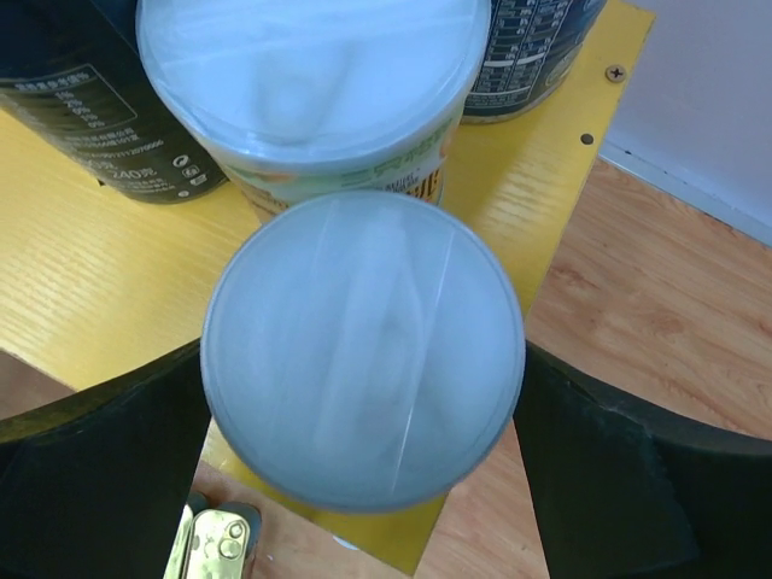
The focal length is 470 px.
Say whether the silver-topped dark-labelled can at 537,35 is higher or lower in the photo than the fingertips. higher
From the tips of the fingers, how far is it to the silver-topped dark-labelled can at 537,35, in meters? 0.105 m
